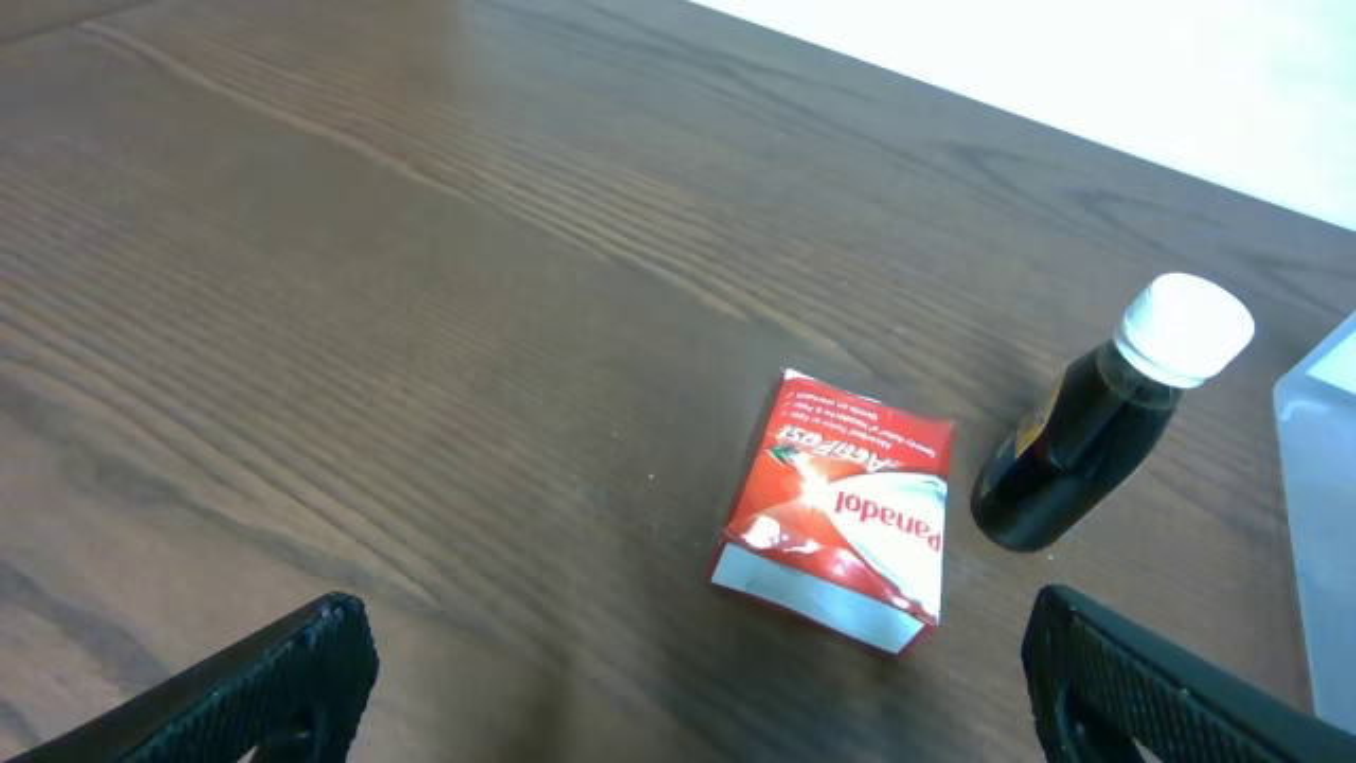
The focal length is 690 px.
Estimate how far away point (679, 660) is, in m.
0.221
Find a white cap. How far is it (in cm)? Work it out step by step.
Location: (1183, 331)
Opposite edges: (1139, 373), (1223, 289)
Span in the image = √((1223 - 1139)² + (373 - 289)²) = 119 px
Real span ≈ 3.5 cm
Distance from the camera = focal length × real span / span in the image = 690 × 3.5 / 119 = 20.3 cm
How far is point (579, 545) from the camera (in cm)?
24.1
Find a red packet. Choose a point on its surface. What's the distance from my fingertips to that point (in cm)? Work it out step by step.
Where the fingertips would meet: pixel (676, 626), depth ≈ 9.5 cm
Red packet: pixel (831, 539), depth ≈ 22.0 cm
Ahead = object depth - fingertip depth = 22.0 - 9.5 = 12.5 cm
Right of the fingertips ≈ 4.8 cm
Down from the fingertips ≈ 1.6 cm
Distance = √(ahead² + right² + down²) = √(12.5² + 4.8² + 1.6²) = 13.5 cm
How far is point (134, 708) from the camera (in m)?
0.063
